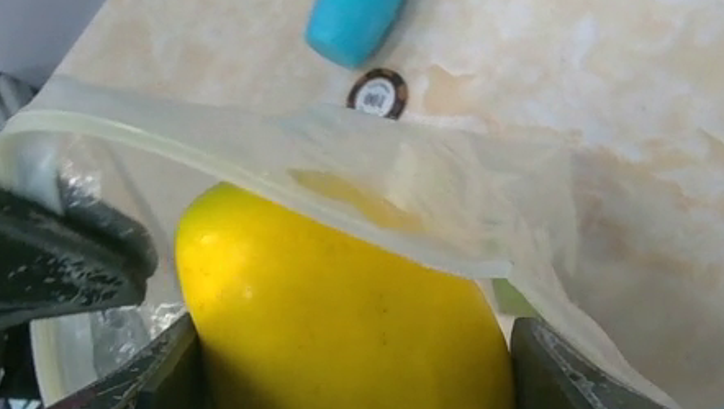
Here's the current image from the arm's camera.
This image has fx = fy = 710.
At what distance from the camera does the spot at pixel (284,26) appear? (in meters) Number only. 0.476
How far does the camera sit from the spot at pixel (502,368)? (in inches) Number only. 5.1
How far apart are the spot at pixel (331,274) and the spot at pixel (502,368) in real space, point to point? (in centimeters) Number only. 3.7
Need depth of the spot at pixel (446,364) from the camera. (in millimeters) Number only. 121
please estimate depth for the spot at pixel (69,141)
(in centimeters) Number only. 14.0
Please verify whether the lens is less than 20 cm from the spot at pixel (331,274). yep
